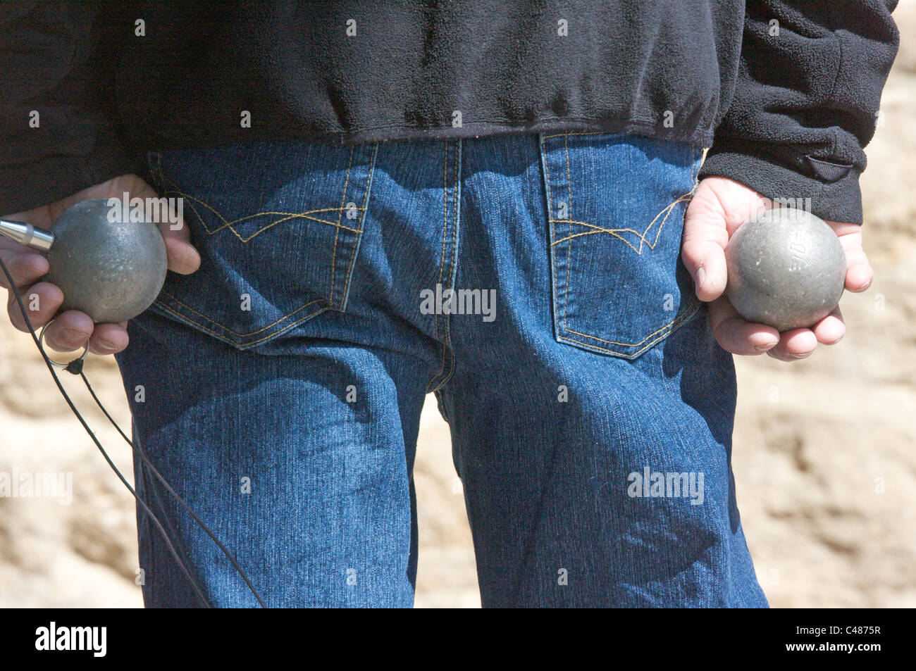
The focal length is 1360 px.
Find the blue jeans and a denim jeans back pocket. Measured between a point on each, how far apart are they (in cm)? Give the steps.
Blue jeans: pixel (466, 329), depth ≈ 82.2 cm
Denim jeans back pocket: pixel (265, 232), depth ≈ 80.1 cm
Difference across the image ≈ 13.2 cm
Depth difference = 82.2 - 80.1 = 2.1 cm
Straight-line distance = √(difference across the image² + depth difference²) = √(13.2² + 2.1²) = 13.4 cm
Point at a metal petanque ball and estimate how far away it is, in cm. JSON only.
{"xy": [106, 262], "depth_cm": 79.7}
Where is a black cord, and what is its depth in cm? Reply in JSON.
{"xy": [171, 490], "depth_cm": 82.4}
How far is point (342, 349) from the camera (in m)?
0.821
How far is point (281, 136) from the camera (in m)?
0.785
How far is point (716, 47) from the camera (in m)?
0.858
